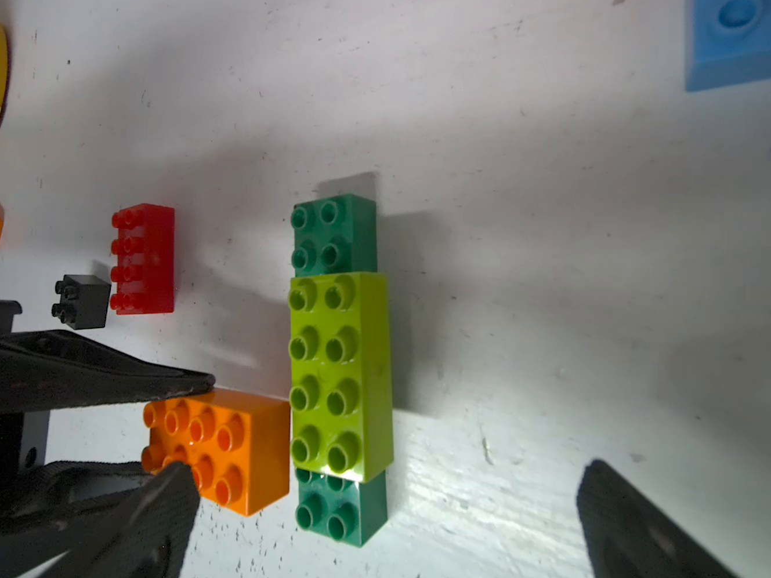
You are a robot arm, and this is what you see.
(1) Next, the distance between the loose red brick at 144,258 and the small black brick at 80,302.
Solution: 8.8 cm
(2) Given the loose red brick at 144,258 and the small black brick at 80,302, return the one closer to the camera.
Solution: The loose red brick
